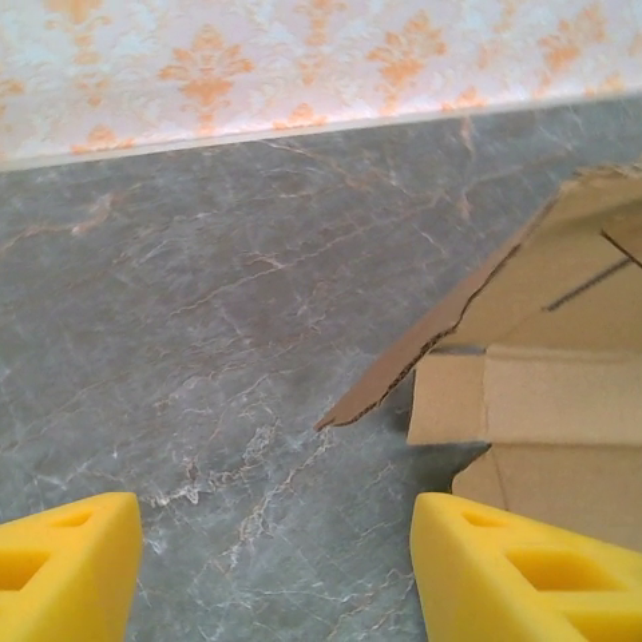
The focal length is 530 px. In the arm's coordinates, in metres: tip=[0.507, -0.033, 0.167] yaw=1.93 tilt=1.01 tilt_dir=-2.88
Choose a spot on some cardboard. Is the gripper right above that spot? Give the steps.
Cardboard: at (570, 415)
Going straight down, the gripper lands at: (229, 589)
Gap right in the picture ≈ 0.172 m
Gap up in the picture ≈ 0.081 m
Picture right, in the arm's axes = (cos(yaw), sin(yaw)) = (cos(1.93), sin(1.93)) = (-0.352, 0.936)
Picture up, in the arm's axes = (-sin(yaw), cos(yaw)) = (-0.936, -0.352)
Move = gap right · picture right + gap up · picture up = 0.172 · (-0.352, 0.936) + 0.081 · (-0.936, -0.352) = (-0.136, 0.132) m
Target = tip + move = (0.507, -0.033) + (-0.136, 0.132) = (0.371, 0.099) m
Distance to move = √((-0.136)² + 0.132²) = 0.190 m
Lined up (within 0.02 m)? 0.190 ≥ 0.02, so no
